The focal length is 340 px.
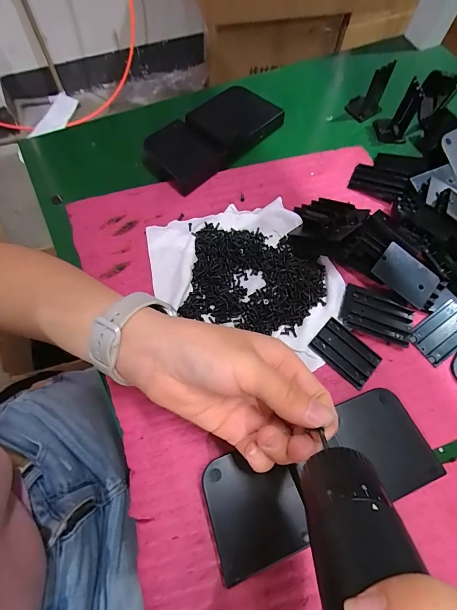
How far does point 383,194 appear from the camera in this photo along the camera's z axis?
14.16 inches

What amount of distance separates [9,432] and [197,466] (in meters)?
0.277

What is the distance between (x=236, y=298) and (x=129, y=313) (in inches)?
4.24

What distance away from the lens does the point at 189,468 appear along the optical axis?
250 mm

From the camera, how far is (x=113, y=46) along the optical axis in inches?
48.75

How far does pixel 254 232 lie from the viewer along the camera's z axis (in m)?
0.329

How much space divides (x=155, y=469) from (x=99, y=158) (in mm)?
344

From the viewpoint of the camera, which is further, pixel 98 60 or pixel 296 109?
pixel 98 60

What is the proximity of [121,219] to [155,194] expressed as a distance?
43 millimetres

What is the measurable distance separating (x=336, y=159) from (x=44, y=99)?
1.462 metres

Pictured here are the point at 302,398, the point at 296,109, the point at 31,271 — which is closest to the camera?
the point at 302,398

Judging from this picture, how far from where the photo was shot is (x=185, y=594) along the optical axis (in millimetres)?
220

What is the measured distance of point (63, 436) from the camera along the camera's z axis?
434 millimetres

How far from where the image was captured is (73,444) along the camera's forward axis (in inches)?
16.86

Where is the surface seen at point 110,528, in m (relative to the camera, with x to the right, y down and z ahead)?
(-0.134, 0.253, 0.385)

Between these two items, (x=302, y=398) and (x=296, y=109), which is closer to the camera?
(x=302, y=398)

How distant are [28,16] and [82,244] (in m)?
1.269

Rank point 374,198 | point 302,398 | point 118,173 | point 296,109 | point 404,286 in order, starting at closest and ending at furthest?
point 302,398, point 404,286, point 374,198, point 118,173, point 296,109

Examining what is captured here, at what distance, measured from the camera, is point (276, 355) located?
21.4cm

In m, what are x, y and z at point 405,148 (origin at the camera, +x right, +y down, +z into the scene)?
(0.213, -0.188, 0.409)

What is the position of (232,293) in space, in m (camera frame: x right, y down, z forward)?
(0.003, -0.010, 0.303)

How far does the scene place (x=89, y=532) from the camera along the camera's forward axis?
0.361 metres

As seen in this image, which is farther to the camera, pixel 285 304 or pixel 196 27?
pixel 196 27
